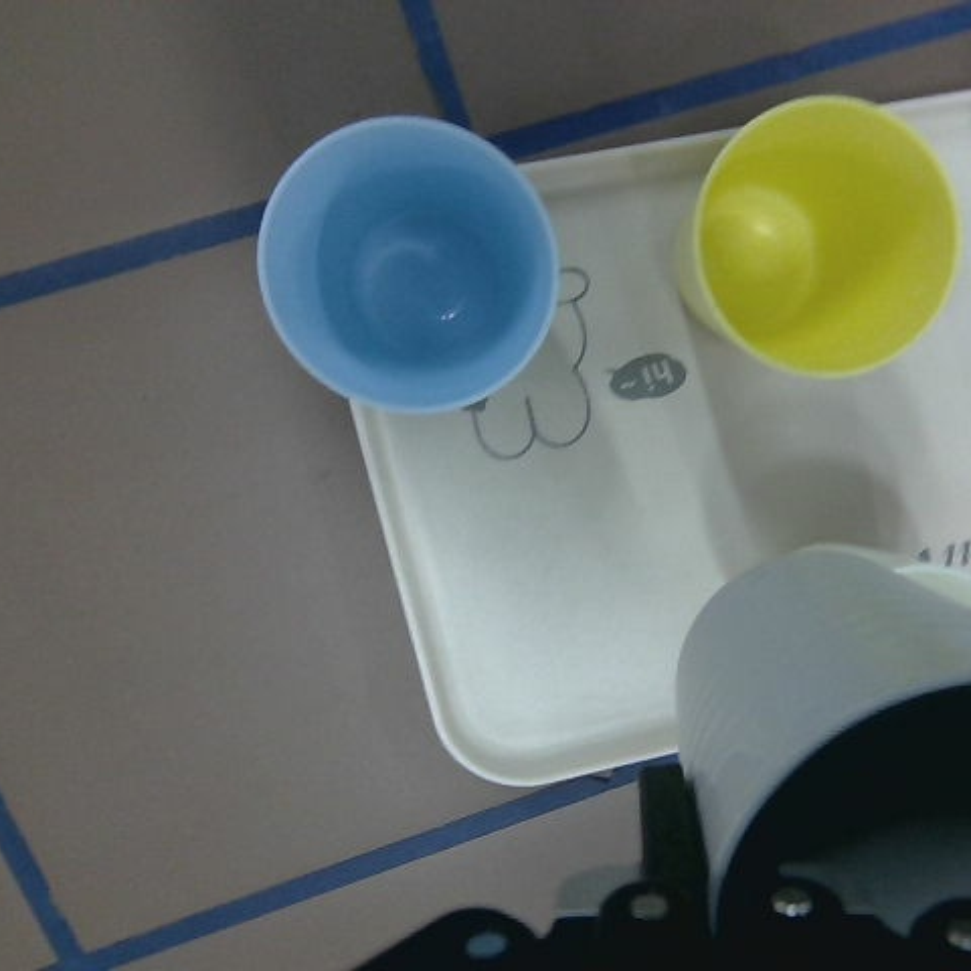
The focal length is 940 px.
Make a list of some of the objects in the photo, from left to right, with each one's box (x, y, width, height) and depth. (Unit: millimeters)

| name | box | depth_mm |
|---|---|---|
| blue cup | [257, 115, 301, 298] | 317 |
| yellow cup | [676, 95, 285, 281] | 318 |

